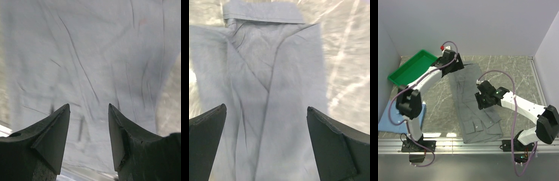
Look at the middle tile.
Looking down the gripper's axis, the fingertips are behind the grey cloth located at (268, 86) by 12.1 centimeters.
